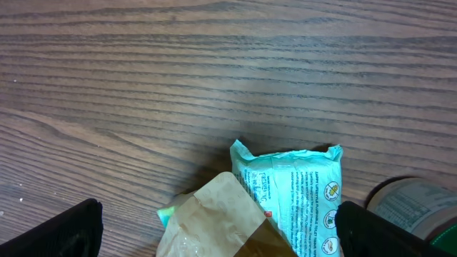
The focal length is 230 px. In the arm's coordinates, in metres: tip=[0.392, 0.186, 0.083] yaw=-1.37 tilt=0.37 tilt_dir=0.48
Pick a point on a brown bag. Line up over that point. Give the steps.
Brown bag: at (215, 221)
Where the gripper would land: (235, 175)
Error right in the image ~ -0.011 m
Error up in the image ~ -0.026 m
Image right, in the arm's axes = (cos(yaw), sin(yaw)) = (cos(-1.37), sin(-1.37)) = (0.199, -0.980)
Image up, in the arm's axes = (-sin(yaw), cos(yaw)) = (0.980, 0.199)
Move = error right * image right + error up * image up = -0.011 * (0.199, -0.980) + (-0.026) * (0.980, 0.199) = (-0.028, 0.006) m
New position = tip + move = (0.392, 0.186) + (-0.028, 0.006) = (0.364, 0.192) m
Distance to move = sqrt((-0.028)**2 + 0.006**2) = 0.029 m
Lined up before the move (within 0.02 m)? 0.029 >= 0.02, so no
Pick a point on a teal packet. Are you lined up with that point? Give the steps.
Teal packet: at (300, 186)
Where the gripper would land: (235, 175)
Error right in the image ~ 0.041 m
Error up in the image ~ -0.006 m
Image right, in the arm's axes = (cos(yaw), sin(yaw)) = (cos(-1.37), sin(-1.37)) = (0.199, -0.980)
Image up, in the arm's axes = (-sin(yaw), cos(yaw)) = (0.980, 0.199)
Move = error right * image right + error up * image up = 0.041 * (0.199, -0.980) + (-0.006) * (0.980, 0.199) = (0.002, -0.041) m
New position = tip + move = (0.392, 0.186) + (0.002, -0.041) = (0.394, 0.145) m
Distance to move = sqrt(0.002**2 + (-0.041)**2) = 0.041 m
Lined up (within 0.02 m)? 0.041 >= 0.02, so no
